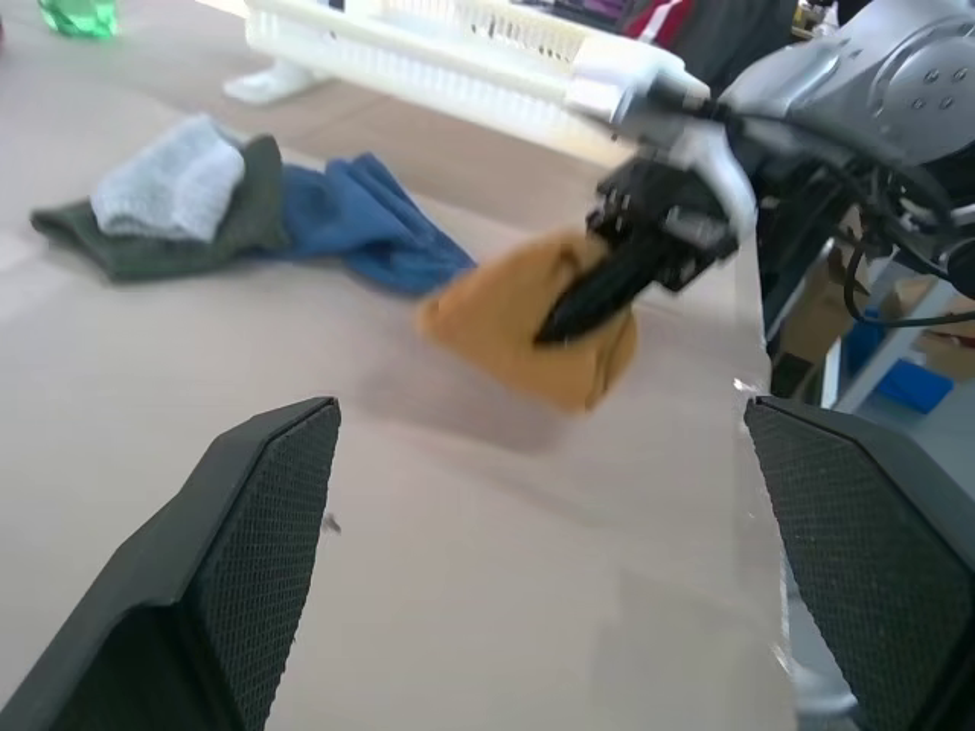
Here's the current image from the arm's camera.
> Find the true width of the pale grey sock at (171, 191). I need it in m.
I'd estimate 0.076 metres.
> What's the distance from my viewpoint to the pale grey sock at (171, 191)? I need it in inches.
12.6 inches, roughly.
